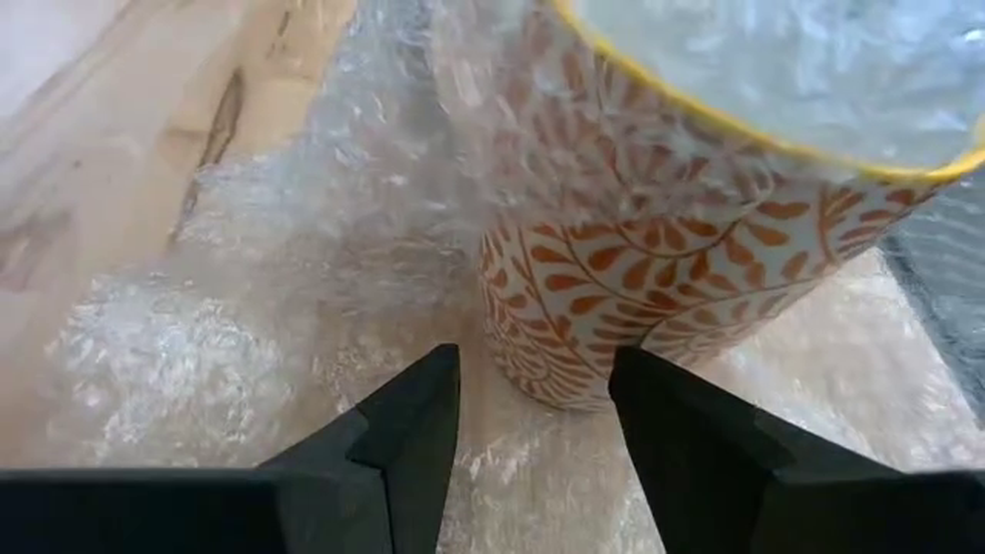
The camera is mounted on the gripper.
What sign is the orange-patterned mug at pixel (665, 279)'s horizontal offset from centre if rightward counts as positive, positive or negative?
Positive.
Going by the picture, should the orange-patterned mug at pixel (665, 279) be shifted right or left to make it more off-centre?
Right.
